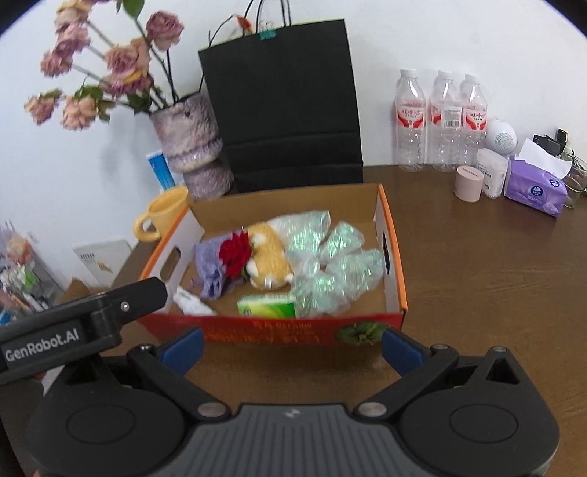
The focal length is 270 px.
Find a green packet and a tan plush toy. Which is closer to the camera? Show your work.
Green packet: at (272, 305), depth ≈ 29.5 cm
Tan plush toy: at (268, 267), depth ≈ 33.9 cm
Depths: 29.5 < 33.9
Closer: green packet
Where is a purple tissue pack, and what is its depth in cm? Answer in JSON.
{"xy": [520, 178], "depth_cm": 36.7}
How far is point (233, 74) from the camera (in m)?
0.370
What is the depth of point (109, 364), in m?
0.075
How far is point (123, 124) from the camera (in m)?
0.559
